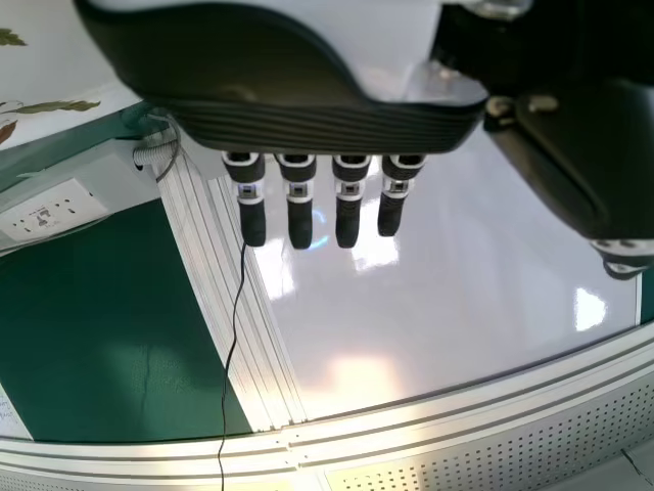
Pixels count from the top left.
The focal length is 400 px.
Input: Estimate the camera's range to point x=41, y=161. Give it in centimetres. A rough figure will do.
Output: 42 centimetres
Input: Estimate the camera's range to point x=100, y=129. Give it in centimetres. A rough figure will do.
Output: 43 centimetres
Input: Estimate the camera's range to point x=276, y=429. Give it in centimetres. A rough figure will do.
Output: 61 centimetres
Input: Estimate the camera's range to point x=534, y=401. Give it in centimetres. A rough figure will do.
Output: 58 centimetres
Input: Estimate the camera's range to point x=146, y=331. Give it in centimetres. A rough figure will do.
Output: 56 centimetres
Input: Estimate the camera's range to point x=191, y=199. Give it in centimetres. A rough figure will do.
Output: 51 centimetres
